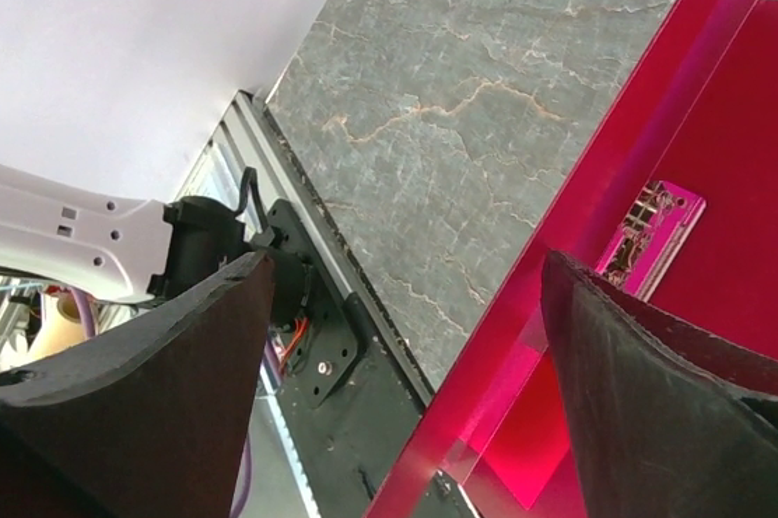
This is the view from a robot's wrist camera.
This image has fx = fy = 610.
Query: How far is the circuit board at 654,231 from the end of the gripper fingers?
Result: The gap is 20.5 centimeters.
